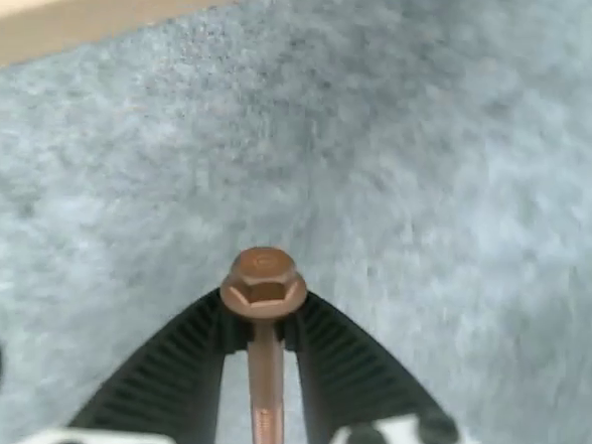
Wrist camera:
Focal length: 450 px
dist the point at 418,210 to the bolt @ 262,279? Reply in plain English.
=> The distance from the point at 418,210 to the bolt @ 262,279 is 10.2 cm.
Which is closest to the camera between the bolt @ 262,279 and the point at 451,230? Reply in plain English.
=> Measured from the camera, the closer of the bolt @ 262,279 and the point at 451,230 is the bolt @ 262,279.
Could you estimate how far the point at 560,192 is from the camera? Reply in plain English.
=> The range from the camera to the point at 560,192 is 19.9 cm.
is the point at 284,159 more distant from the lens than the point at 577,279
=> no
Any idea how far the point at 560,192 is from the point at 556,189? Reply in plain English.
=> The distance of the point at 560,192 from the point at 556,189 is about 0.3 cm.
